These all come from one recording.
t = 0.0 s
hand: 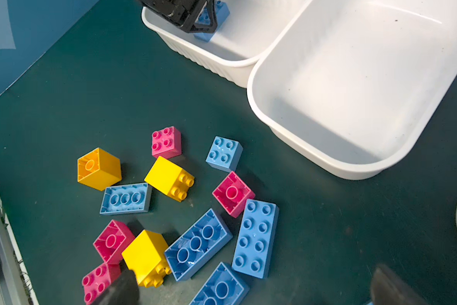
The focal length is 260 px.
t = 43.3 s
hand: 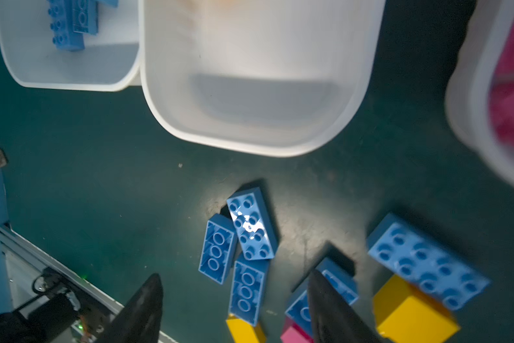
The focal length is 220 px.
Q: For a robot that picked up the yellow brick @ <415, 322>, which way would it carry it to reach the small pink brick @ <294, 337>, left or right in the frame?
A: Left
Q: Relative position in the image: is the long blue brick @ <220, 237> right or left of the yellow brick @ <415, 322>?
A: Left
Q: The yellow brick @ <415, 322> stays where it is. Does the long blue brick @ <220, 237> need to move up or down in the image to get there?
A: Down
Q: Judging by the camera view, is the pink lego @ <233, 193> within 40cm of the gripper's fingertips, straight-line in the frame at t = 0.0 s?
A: Yes
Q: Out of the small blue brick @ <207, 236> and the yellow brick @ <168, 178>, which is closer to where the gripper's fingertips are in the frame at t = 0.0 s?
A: The small blue brick
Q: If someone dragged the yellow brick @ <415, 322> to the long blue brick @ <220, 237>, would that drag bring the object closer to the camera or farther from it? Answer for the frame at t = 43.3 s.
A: Farther
